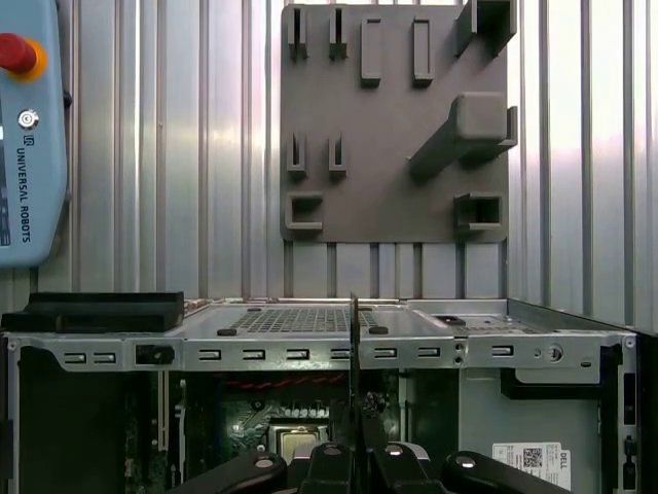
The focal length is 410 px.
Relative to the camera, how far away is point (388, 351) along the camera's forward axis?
0.205 meters

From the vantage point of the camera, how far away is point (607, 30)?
0.377 metres

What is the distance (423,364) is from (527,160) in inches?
10.24

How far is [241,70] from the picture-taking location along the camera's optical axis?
1.225ft

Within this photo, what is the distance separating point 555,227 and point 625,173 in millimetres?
84

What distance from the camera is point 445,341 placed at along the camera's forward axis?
0.675ft

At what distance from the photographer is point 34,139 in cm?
33.7

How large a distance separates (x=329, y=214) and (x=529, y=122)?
0.205 m

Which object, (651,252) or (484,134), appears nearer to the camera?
(484,134)

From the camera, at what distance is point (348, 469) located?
0.106m

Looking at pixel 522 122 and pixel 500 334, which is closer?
pixel 500 334

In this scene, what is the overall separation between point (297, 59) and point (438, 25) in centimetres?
13.2

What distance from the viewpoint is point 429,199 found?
1.211 ft

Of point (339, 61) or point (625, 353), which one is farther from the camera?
point (339, 61)

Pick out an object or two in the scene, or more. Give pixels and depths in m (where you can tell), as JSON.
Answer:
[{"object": "ram", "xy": [355, 341]}, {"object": "control pendant", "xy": [31, 135], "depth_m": 0.337}]

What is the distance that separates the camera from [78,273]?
0.370 meters

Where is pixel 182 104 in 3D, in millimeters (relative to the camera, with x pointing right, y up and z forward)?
(-133, 136, 372)

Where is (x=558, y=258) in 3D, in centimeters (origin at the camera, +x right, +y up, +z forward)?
(21.4, -0.6, 37.5)
